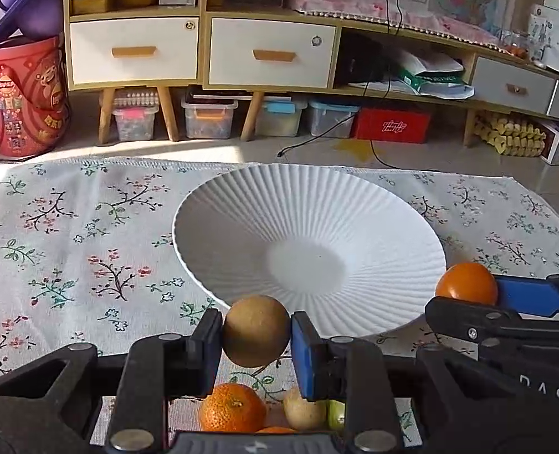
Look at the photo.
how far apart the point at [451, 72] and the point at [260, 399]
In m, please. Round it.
1.40 meters
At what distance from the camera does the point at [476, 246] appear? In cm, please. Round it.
40 centimeters
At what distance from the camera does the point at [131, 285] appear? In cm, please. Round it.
30 centimeters
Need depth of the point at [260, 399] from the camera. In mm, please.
214 millimeters
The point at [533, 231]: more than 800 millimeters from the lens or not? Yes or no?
no
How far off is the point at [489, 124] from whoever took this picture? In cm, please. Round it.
152 centimeters
